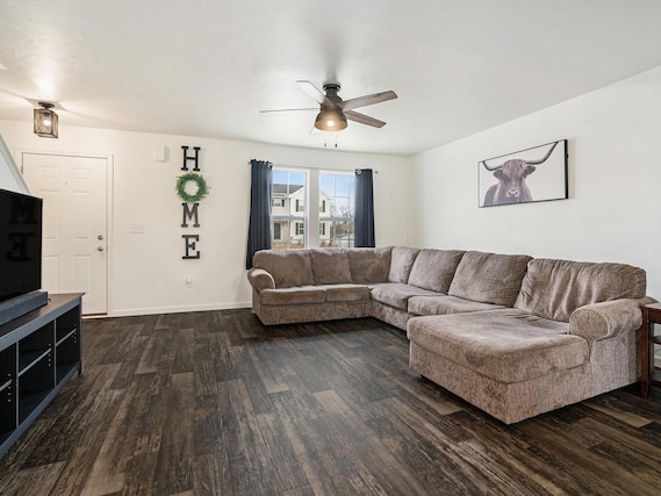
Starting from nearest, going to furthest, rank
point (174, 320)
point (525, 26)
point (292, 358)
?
point (525, 26) < point (292, 358) < point (174, 320)

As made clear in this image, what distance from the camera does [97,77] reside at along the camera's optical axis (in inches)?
121

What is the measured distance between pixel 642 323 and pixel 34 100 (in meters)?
5.68

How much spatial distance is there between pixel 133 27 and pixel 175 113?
5.52 feet

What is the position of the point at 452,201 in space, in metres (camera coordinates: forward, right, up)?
(5.29, 1.83, 0.70)

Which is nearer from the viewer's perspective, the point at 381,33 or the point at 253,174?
the point at 381,33

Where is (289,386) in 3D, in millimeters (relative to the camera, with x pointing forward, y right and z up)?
(2573, -299, -1012)

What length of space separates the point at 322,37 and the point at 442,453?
266 centimetres

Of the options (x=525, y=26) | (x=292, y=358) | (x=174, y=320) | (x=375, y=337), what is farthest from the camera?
(x=174, y=320)

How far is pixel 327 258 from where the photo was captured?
5.10 meters

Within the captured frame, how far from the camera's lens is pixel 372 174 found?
597cm

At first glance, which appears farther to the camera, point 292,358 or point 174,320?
point 174,320

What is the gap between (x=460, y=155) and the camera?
5092 mm

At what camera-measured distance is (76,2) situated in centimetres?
209

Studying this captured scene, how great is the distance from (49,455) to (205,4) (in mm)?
2610

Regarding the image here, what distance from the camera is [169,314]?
15.8ft

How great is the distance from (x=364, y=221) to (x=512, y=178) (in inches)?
92.6

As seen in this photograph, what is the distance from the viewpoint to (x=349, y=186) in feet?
20.0

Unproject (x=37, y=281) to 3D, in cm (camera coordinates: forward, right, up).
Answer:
(244, -204, -23)

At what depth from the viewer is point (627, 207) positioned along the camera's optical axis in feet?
10.2

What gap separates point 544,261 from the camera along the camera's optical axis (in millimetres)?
3223

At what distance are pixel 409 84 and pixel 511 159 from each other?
183 cm

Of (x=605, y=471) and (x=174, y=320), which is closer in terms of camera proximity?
(x=605, y=471)
